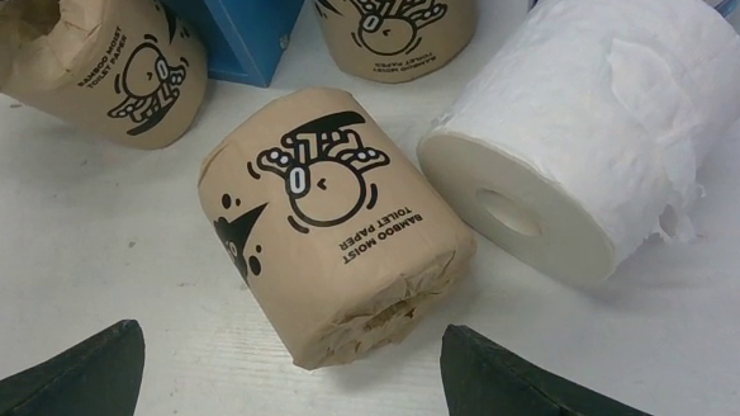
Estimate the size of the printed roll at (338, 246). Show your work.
True size ≈ 14.3 cm
Endpoints: (234, 130), (412, 329)
Apparent size = sqrt((412 - 234)^2 + (329 - 130)^2) = 267 px
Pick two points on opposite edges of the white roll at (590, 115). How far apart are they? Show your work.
True size ≈ 10.8 cm
Endpoints: (505, 43), (695, 205)
Apparent size = sqrt((695 - 505)^2 + (205 - 43)^2) = 250 px
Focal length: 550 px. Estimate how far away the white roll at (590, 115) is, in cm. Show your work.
Depth = focal length * true size / apparent size = 550 * 10.8 / 250 = 23.8 cm
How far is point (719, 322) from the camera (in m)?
0.279
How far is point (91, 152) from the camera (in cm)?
42.4
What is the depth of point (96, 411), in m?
0.115
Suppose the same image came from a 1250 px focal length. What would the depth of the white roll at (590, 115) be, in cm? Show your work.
Depth = focal length * true size / apparent size = 1250 * 10.8 / 250 = 54.0 cm
